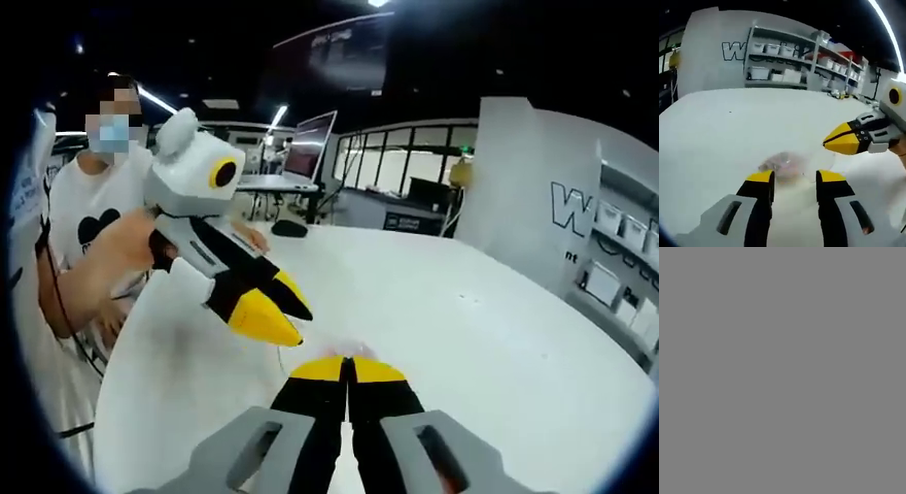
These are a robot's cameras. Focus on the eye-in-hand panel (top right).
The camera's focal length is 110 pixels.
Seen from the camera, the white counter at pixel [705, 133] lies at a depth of 26.6 centimetres.
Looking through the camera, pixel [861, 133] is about 13.5 centimetres away.
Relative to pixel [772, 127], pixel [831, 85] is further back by 201.7 centimetres.
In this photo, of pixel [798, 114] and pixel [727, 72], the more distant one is pixel [727, 72].
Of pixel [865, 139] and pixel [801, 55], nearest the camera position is pixel [865, 139].
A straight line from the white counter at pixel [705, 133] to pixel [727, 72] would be 200.2 centimetres long.
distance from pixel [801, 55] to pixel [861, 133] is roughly 243.3 centimetres
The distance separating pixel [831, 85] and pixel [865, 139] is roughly 266.3 centimetres.
